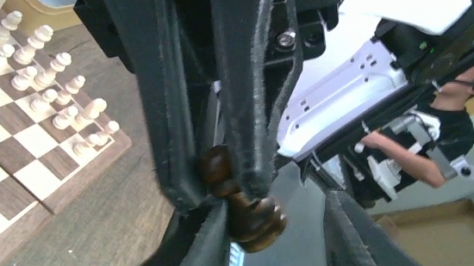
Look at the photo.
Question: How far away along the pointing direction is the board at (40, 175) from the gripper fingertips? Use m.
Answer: Approx. 0.180 metres

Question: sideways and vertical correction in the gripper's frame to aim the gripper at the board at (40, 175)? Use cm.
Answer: Left: 22.1 centimetres, then down: 13.4 centimetres

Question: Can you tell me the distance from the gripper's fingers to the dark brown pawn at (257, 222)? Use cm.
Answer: Approx. 1.1 centimetres

